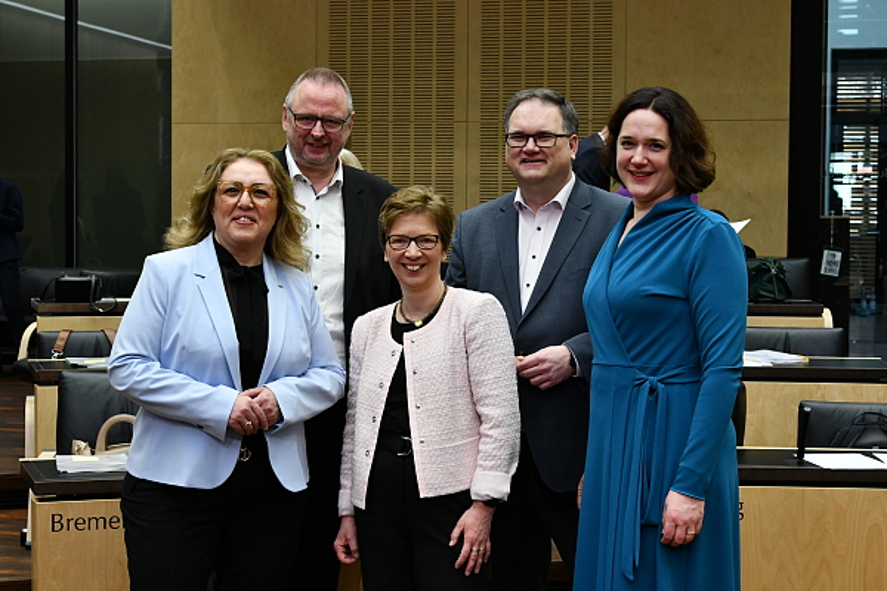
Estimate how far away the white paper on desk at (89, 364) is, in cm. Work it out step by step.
Edge pixels: (66, 362), (108, 362)
Actual span ≈ 20.9 cm
Span in the image = 108 − 66 = 42 px
Focal length ≈ 1050 px
Depth = focal length × actual span / span in the image = 1050 × 20.9 / 42 = 522.5 cm
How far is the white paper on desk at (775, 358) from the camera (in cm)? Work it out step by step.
Edge pixels: (742, 359), (807, 359)
Actual span ≈ 31.8 cm
Span in the image = 807 − 742 = 65 px
Depth = focal length × actual span / span in the image = 1050 × 31.8 / 65 = 513.7 cm
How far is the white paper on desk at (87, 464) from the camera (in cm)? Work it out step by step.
Edge pixels: (56, 465), (126, 462)
Actual span ≈ 22.2 cm
Span in the image = √((126 − 56)² + (465 − 462)²) = 70 px
Depth = focal length × actual span / span in the image = 1050 × 22.2 / 70 = 333.0 cm
